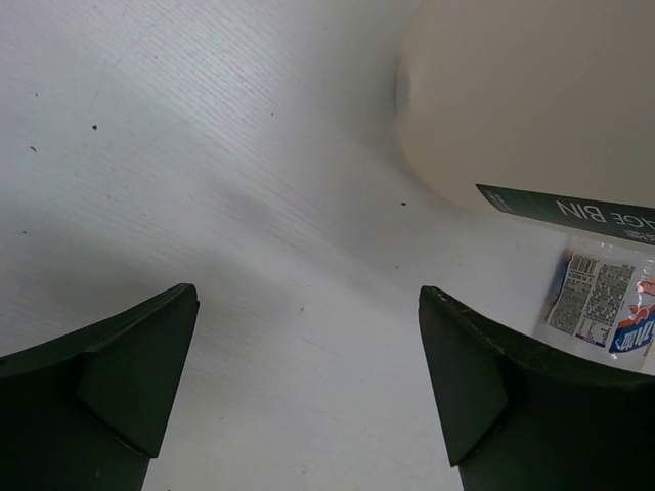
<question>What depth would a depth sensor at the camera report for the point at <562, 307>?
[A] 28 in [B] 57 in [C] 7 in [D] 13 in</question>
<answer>[D] 13 in</answer>
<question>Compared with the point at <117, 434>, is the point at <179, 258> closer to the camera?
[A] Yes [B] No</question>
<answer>[B] No</answer>
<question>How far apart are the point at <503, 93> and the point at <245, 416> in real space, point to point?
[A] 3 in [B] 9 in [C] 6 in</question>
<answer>[B] 9 in</answer>
